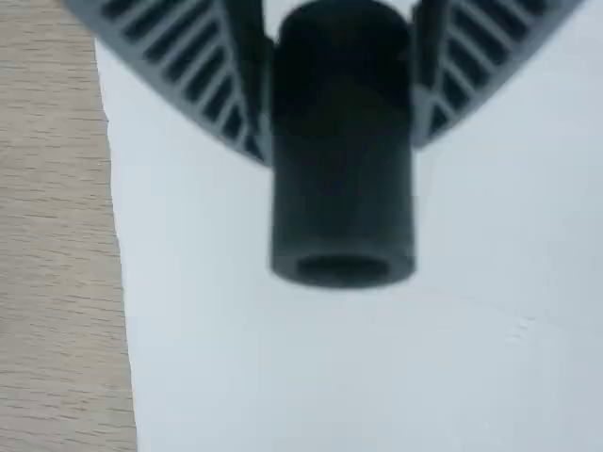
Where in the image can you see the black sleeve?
(341,188)

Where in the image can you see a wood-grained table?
[52,235]

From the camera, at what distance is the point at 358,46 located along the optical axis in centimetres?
6.3
